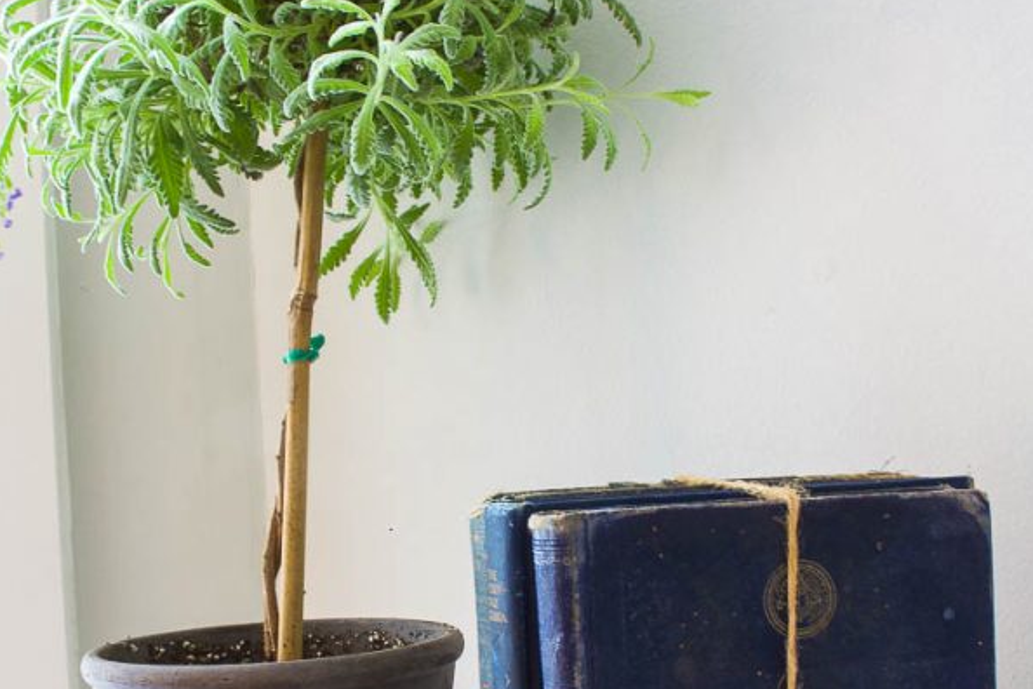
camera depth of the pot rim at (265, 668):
665 mm
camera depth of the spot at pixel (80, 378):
939 mm
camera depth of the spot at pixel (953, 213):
705 mm
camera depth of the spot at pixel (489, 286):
859 mm
